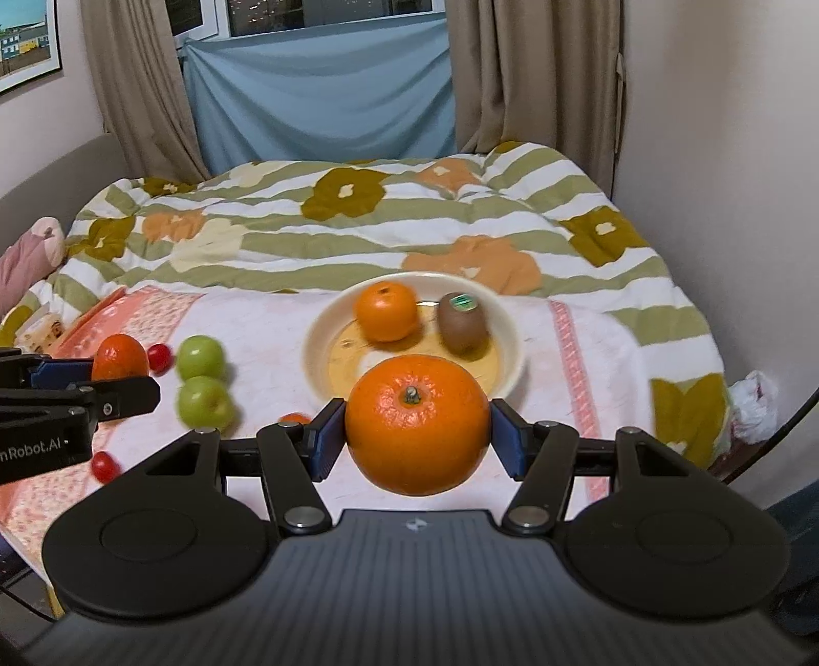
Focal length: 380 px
Reading the image line by line, starting at the top like a page of text, which of the large orange located at (417, 424) or the kiwi comes later?
Options: the large orange | the kiwi
the large orange
Want the pink-and-white cloth located at (266, 318) farther from the image centre? Push it from which side, right or left?
Options: right | left
right
Does the kiwi miss out on being the more distant of it and the large orange located at (417, 424) from the lens?
Options: yes | no
no
When rendering a z-buffer whose values increase with distance from the camera, which has the smaller value, the large orange located at (417, 424) or the kiwi?
Options: the large orange | the kiwi
the large orange
If the photo is cropped starting at the upper edge, would the kiwi be removed before the large orange located at (417, 424)?
Options: yes | no
yes
